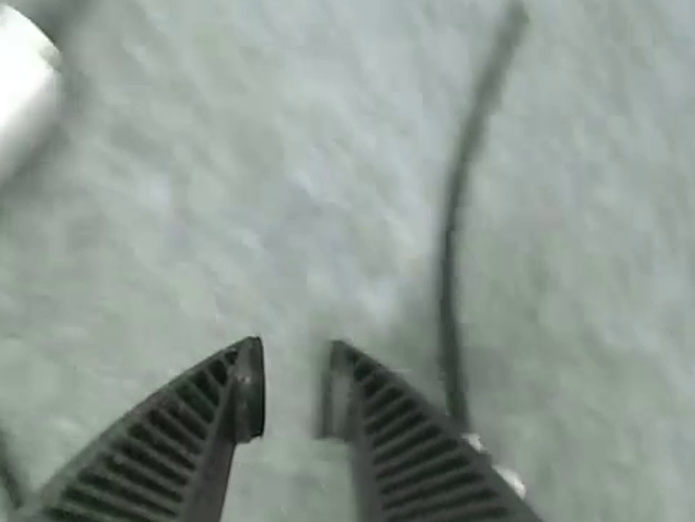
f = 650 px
Q: depth from camera for point (336, 268)
Give it in millimeters.
A: about 190 mm
Q: Is it point (692, 52) or point (142, 279) that's farther from the camera?
A: point (692, 52)
Q: Depth order question: does point (548, 502) come after point (136, 428) going away from the camera?
A: yes
Q: Length of the straight line joining point (336, 268) and point (136, 428) in millimeters?
A: about 98 mm
Q: distance from camera to point (140, 258) in millimeters?
A: about 175 mm
